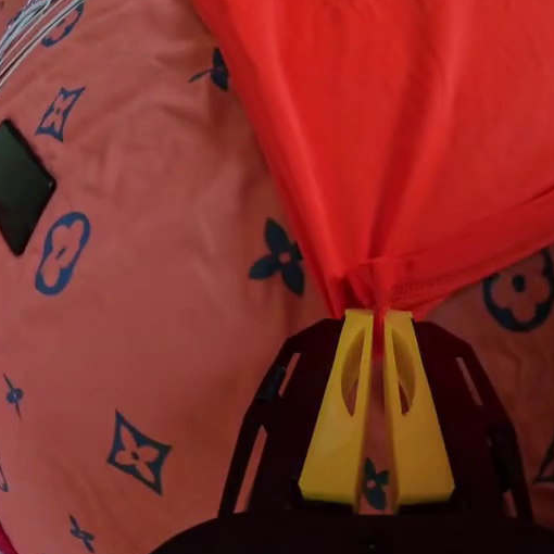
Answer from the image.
Q: Depth ordering question: point x=541, y=341 in front of point x=239, y=99 relative to the camera?
A. Yes B. No
A: A.
Q: Depth ordering question: point x=450, y=297 in front of point x=261, y=105 relative to the camera?
A. Yes B. No
A: A.
Q: Is point x=481, y=137 in excess of 82 millimeters from the lens?
A. Yes B. No
A: A.
Q: camera to point x=268, y=151 distance pls
A. 86 millimeters B. 159 millimeters
A: B.
Q: What's the depth to point x=265, y=183?
A. 36 millimeters B. 366 millimeters C. 169 millimeters D. 78 millimeters
A: C.
Q: What's the 3D distance point x=265, y=183 to point x=541, y=341?
A. 277 millimeters B. 122 millimeters C. 184 millimeters
A: C.
